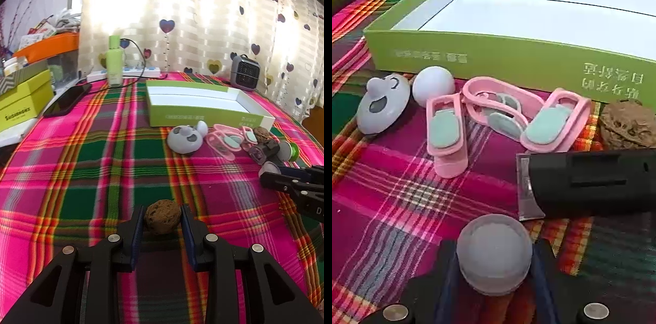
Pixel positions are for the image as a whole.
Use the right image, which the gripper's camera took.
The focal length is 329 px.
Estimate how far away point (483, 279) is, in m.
0.111
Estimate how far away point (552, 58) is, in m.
0.172
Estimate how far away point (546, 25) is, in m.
0.248
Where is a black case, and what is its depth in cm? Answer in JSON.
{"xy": [591, 182], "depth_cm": 12.5}
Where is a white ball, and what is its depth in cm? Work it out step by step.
Location: (433, 84)
Endpoints: (412, 93), (452, 74)
Size in the image = sqrt((452 - 412)^2 + (93 - 74)^2) = 44 px
Real size: about 2.5 cm
Distance from the camera = focal length * real size / size in the image = 329 * 2.5 / 44 = 18.7 cm
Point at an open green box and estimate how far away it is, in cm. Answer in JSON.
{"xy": [520, 60], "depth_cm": 18.1}
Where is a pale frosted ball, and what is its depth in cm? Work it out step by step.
Location: (494, 253)
Endpoints: (494, 213), (494, 296)
Size in the image = 296 - 213 = 83 px
Real size: about 3.1 cm
Distance from the camera = focal length * real size / size in the image = 329 * 3.1 / 83 = 12.3 cm
